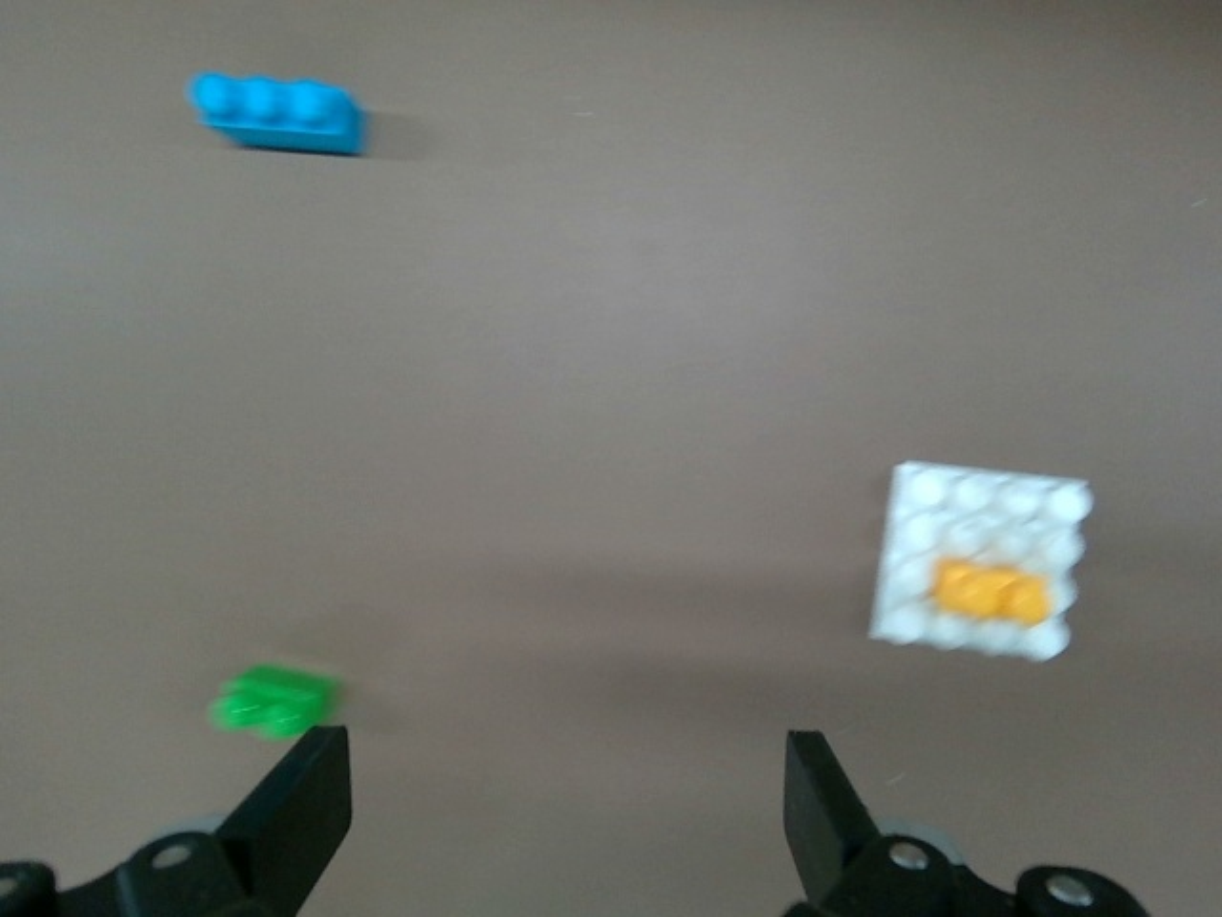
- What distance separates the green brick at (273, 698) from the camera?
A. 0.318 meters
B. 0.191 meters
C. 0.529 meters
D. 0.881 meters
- C.
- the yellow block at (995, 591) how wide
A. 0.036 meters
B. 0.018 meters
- A.
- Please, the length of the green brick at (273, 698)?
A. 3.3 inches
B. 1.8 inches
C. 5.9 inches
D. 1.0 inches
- A.
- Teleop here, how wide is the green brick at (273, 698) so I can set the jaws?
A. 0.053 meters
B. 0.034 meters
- A.
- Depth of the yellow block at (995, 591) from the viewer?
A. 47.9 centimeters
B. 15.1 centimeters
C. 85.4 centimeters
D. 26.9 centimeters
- A.
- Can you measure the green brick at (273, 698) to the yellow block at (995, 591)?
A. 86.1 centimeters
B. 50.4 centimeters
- B.
